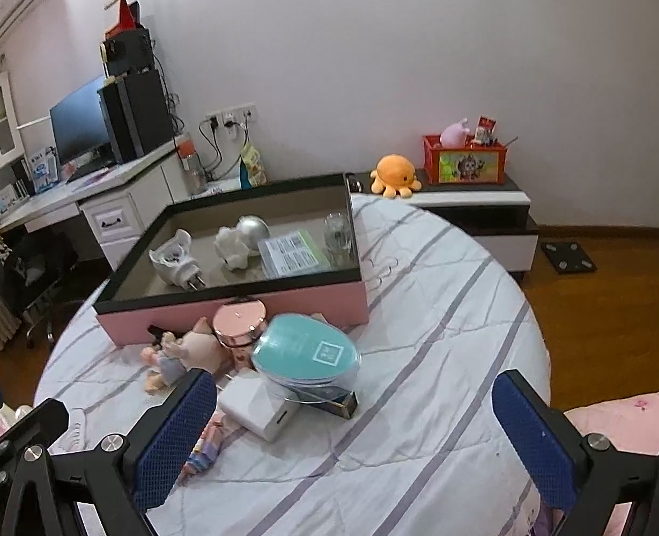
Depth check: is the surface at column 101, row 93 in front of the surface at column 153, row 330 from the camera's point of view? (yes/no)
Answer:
No
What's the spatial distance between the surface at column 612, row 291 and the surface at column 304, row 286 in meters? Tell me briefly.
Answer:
Straight line: 1.598m.
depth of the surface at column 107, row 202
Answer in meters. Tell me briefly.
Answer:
Roughly 1.057m from the viewpoint.
